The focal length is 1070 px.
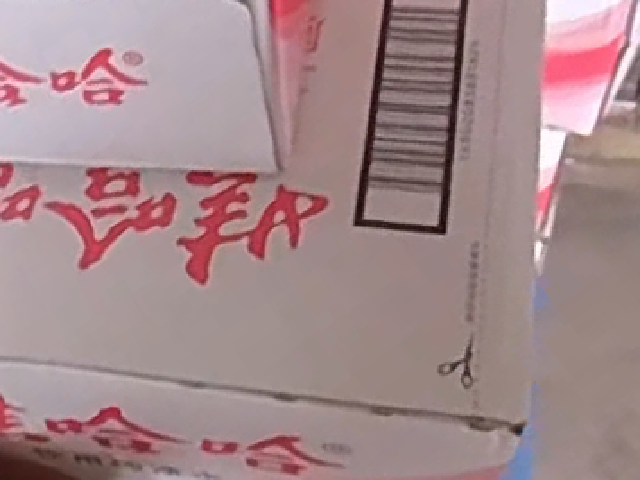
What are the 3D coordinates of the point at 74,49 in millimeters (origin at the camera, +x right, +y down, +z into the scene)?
(-98, -76, 423)

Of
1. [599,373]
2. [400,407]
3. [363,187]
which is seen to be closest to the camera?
[400,407]

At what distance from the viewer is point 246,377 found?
0.445 meters

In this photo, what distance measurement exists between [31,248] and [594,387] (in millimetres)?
1084

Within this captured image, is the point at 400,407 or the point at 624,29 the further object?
the point at 624,29

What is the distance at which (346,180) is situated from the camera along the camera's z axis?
491 mm

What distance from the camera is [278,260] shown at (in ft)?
1.558

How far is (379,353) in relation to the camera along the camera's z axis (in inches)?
17.76

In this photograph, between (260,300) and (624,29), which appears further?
(624,29)

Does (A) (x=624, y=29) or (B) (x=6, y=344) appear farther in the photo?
(A) (x=624, y=29)

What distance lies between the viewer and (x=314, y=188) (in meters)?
0.490

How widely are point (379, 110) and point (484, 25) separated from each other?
0.228 ft

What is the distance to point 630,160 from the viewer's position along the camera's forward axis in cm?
160.4

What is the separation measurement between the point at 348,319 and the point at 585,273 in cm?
113.6

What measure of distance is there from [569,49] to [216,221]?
581mm

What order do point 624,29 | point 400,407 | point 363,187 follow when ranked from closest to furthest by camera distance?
1. point 400,407
2. point 363,187
3. point 624,29

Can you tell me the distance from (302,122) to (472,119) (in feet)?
0.255

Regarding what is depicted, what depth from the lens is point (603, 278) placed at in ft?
5.049

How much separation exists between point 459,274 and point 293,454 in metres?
0.118

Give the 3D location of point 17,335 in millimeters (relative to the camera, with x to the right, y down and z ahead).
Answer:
(-132, 42, 457)

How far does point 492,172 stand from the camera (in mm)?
491

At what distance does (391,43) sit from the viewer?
52.7 cm

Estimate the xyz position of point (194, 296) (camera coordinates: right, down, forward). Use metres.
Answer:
(-0.055, 0.025, 0.466)
